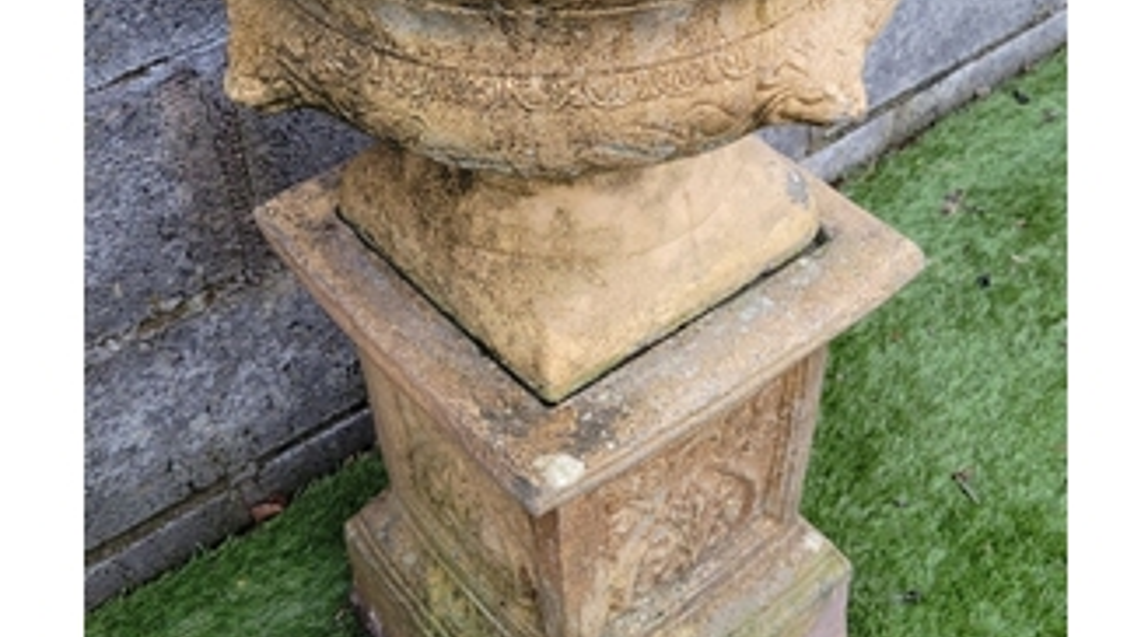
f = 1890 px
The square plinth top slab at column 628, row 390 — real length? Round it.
0.4 m
